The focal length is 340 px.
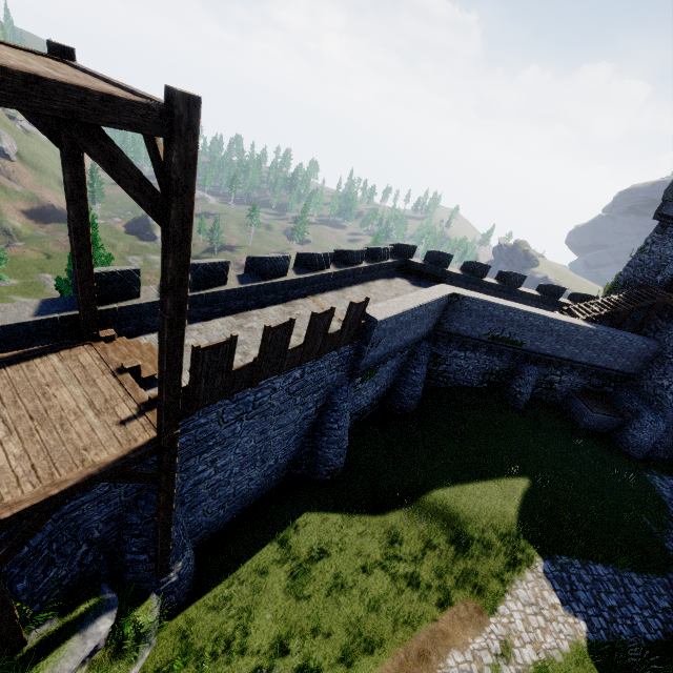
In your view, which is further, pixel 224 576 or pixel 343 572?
pixel 343 572

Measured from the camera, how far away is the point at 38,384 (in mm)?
7133

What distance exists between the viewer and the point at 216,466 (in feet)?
36.8

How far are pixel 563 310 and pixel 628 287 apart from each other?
306 inches

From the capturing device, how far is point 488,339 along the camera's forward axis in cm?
2166

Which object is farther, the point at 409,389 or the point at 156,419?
the point at 409,389

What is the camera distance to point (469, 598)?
1269cm

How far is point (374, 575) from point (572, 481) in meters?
13.2

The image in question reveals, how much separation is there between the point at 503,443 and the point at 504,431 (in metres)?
1.18

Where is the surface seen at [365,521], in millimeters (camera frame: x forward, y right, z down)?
(15625, 1343, 8569)

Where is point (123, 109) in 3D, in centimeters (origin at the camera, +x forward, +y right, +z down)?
(353, -223, -238)

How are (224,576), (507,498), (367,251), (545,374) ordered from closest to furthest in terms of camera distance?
1. (224,576)
2. (507,498)
3. (367,251)
4. (545,374)

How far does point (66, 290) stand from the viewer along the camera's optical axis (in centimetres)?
1570

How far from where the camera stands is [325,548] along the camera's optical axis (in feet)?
45.7

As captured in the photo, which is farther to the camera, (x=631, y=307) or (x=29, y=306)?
(x=631, y=307)

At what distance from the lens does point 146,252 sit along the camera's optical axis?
248 ft

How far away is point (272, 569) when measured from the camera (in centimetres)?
1273

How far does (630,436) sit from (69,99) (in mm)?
31689

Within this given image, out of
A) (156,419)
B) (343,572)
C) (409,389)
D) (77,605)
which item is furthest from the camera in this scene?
(409,389)

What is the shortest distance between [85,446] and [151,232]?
285ft

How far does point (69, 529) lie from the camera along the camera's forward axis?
7.72m

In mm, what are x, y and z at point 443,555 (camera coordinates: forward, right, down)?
(14188, 4500, 9244)

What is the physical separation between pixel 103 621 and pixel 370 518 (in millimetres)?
10704
